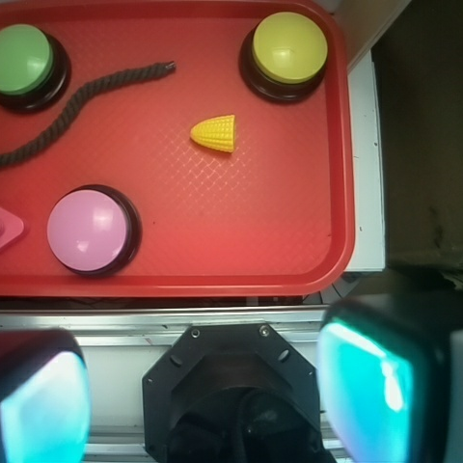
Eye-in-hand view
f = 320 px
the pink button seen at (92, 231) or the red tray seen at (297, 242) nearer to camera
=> pink button
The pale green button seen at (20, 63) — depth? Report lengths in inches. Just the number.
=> 10.8
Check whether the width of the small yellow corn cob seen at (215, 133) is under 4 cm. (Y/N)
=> Y
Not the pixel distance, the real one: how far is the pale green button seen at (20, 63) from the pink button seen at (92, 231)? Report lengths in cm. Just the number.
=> 17.0
